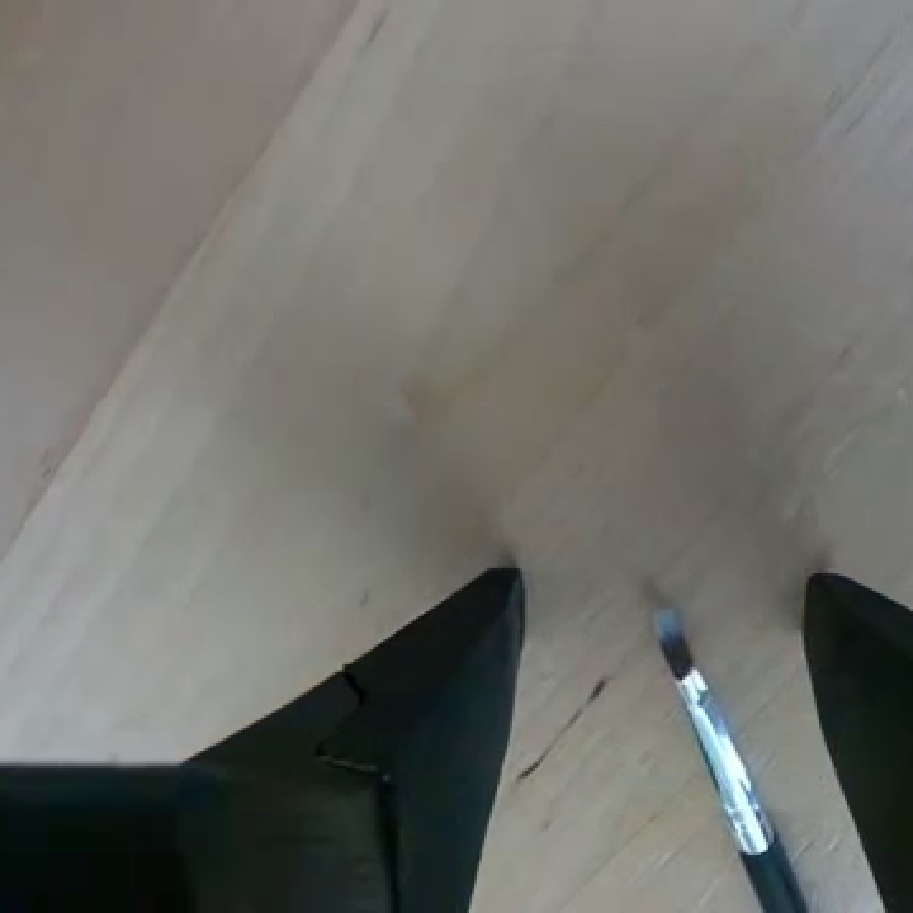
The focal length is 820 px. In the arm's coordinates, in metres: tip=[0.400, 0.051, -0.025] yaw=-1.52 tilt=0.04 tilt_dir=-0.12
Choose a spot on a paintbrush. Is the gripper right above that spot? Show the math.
Paintbrush: pixel (764, 861)
Going straight down, the gripper lands at: (659, 607)
Error right in the picture: about 0.014 m
Error up in the picture: about -0.032 m
Picture right, in the arm's axes = (cos(yaw), sin(yaw)) = (cos(-1.52), sin(-1.52)) = (0.051, -0.999)
Picture up, in the arm's axes = (-sin(yaw), cos(yaw)) = (0.999, 0.051)
Move = error right * picture right + error up * picture up = 0.014 * (0.051, -0.999) + (-0.032) * (0.999, 0.051) = (-0.031, -0.016) m
Target = tip + move = (0.400, 0.051) + (-0.031, -0.016) = (0.369, 0.035) m
Length of the move = sqrt((-0.031)^2 + (-0.016)^2) = 0.035 m
Lined up (within 0.02 m)? 0.035 >= 0.02, so no
